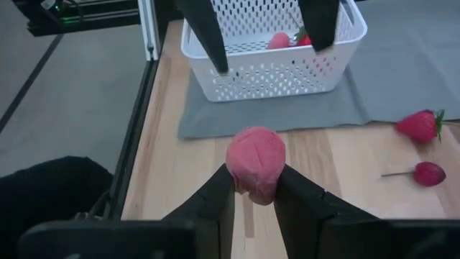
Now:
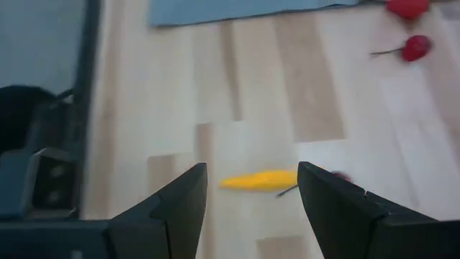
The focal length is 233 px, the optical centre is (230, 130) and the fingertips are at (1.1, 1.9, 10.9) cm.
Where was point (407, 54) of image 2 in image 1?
[419, 179]
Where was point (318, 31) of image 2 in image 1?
[328, 147]
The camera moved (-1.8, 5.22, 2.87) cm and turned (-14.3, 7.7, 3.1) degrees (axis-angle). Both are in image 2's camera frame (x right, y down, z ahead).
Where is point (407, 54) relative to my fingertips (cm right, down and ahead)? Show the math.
Match in image 1: (419, 179)
Lens distortion: small
Corrected for the turn = (419, 179) rotated by (14.3, -7.7, -3.1) degrees = (370, 110)
Disparity in y = 110 - 54 = 56 px
Pixels from centre = 110 - 130 = -20 px
Depth = (focal length · move down - pixels from centre · move ahead) / disparity = (233 · 5.22 - (-20) · 2.87) / 56 = (1216.26 - (-57.4)) / 56 = 1273.66 / 56 = 22.7 cm
Right of the camera ≈ 17.4 cm
Down from the camera ≈ -7.5 cm
Offset = (right, down, depth) - fingertips = (17.4, -7.5, 22.7) - (1.1, 1.9, 10.9) = (16.3, -9.4, 11.8) cm
Would closing now pinch that exact spot? no
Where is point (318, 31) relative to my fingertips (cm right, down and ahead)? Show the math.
Match in image 1: (328, 147)
Lens distortion: small
Corrected for the turn = (328, 147) rotated by (14.3, -7.7, -3.1) degrees = (293, 85)
Disparity in y = 85 - 31 = 54 px
Pixels from centre = 85 - 130 = -45 px
Depth = (focal length · move down - pixels from centre · move ahead) / disparity = (233 · 5.22 - (-45) · 2.87) / 54 = (1216.26 - (-129.15)) / 54 = 1345.41 / 54 = 24.9 cm
Right of the camera ≈ 9.5 cm
Down from the camera ≈ -10.8 cm
Offset = (right, down, depth) - fingertips = (9.5, -10.8, 24.9) - (1.1, 1.9, 10.9) = (8.4, -12.7, 14.0) cm
Would closing now pinch that exact spot? no
